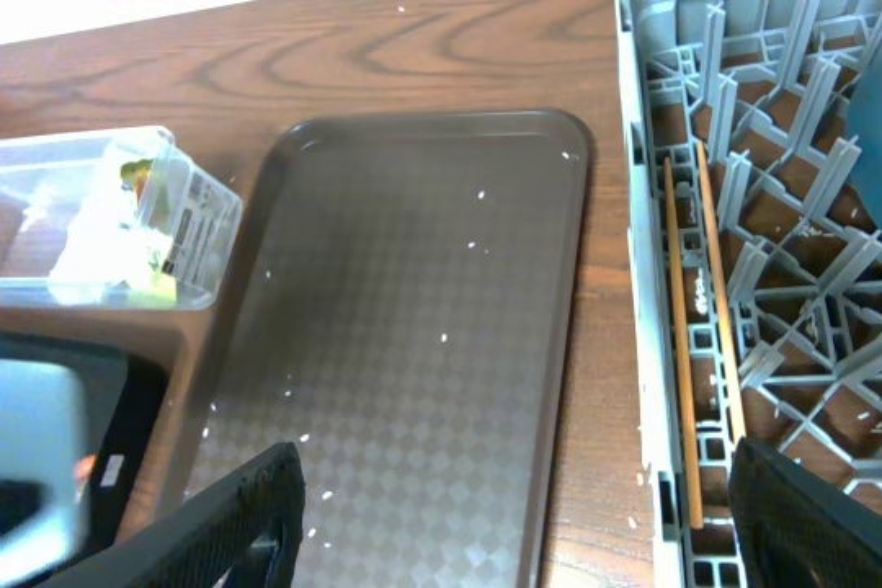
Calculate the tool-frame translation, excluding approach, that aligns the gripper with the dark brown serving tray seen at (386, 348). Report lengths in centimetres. Left: 10.2 cm; down: 13.6 cm.
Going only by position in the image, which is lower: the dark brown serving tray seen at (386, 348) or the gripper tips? The gripper tips.
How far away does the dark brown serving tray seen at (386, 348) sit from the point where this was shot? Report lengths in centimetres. Around 40.3 cm.
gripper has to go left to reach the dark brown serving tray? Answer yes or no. Yes.
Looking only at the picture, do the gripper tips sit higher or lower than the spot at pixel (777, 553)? Higher.
